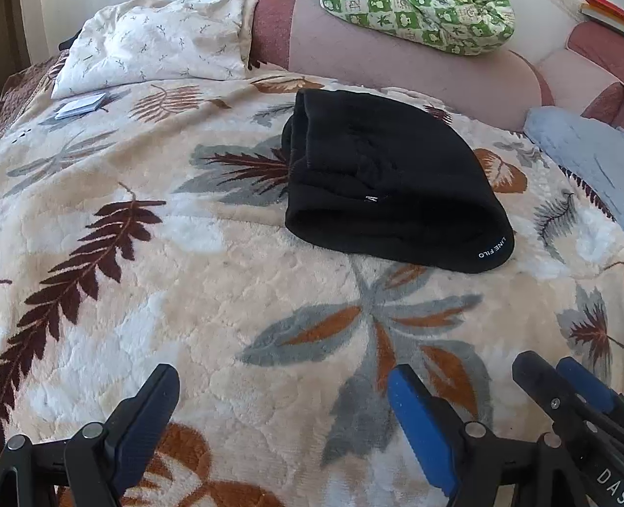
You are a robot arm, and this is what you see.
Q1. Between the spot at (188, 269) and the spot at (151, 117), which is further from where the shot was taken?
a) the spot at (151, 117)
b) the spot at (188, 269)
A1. a

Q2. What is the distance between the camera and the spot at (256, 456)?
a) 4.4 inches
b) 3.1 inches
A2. a

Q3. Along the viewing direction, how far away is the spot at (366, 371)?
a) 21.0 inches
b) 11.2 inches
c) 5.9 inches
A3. c

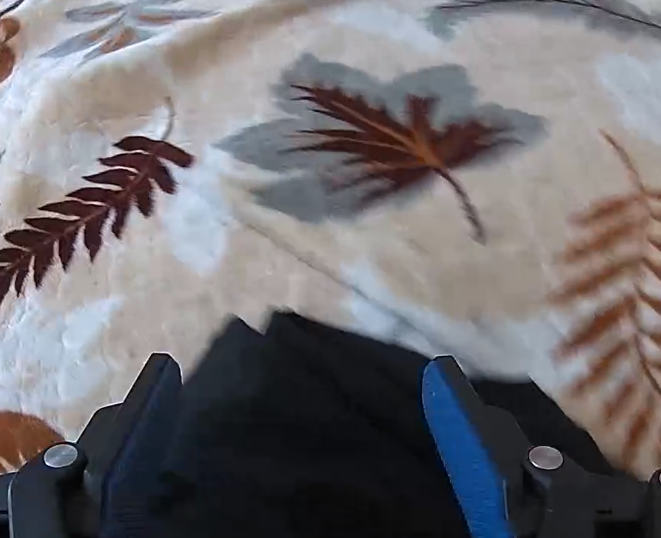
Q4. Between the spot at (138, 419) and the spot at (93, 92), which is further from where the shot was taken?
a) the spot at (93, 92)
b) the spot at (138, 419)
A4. a

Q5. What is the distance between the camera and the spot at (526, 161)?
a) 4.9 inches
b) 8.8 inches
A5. b

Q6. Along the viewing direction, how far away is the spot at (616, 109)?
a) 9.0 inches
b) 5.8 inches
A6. a

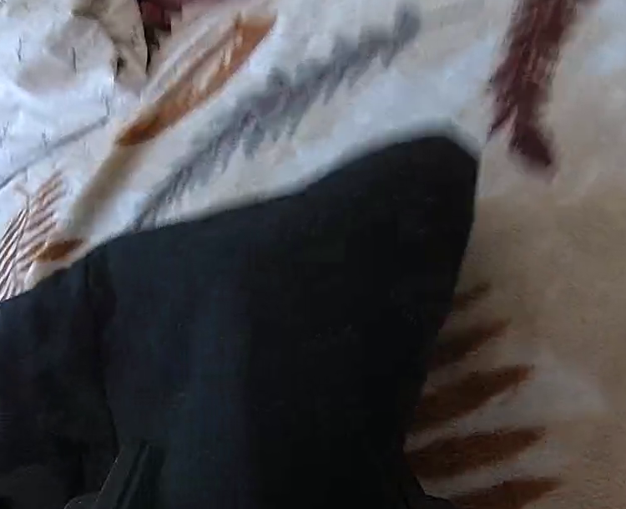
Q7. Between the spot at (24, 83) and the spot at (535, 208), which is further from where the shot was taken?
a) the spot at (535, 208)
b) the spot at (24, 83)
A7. b

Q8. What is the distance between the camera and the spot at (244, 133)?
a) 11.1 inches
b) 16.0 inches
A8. a

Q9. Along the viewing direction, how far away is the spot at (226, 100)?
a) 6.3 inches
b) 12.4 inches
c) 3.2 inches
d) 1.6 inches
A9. b

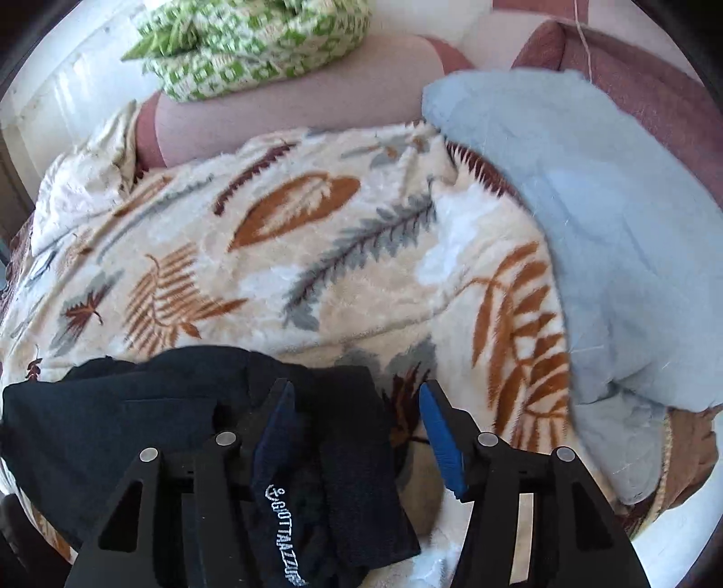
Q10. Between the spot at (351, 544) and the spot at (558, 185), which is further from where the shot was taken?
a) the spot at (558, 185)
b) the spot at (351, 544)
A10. a

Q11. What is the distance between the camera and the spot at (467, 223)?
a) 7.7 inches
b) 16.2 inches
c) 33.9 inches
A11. a

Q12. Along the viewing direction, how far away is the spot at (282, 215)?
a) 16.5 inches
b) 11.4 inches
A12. b

